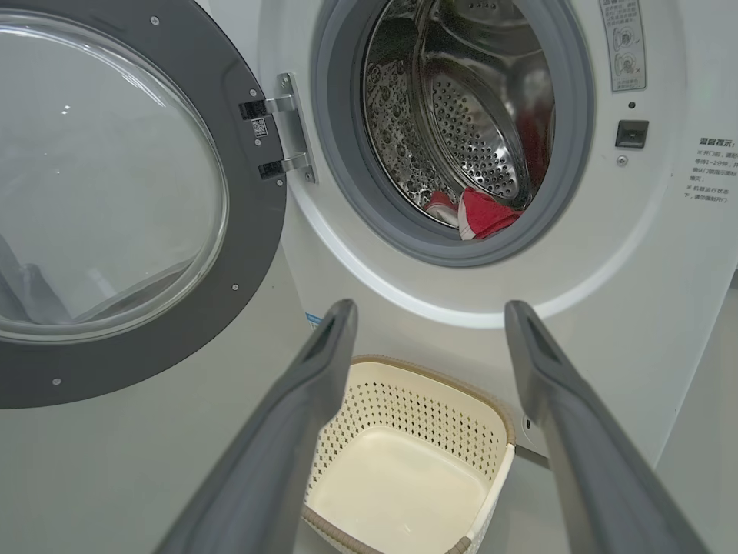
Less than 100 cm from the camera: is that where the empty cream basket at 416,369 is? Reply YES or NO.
YES
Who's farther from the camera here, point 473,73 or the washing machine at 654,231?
point 473,73
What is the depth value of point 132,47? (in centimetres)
34.4 cm
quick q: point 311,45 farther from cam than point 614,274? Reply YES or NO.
YES
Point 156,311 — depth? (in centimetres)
38.9 cm
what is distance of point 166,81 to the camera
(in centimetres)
36.1 cm
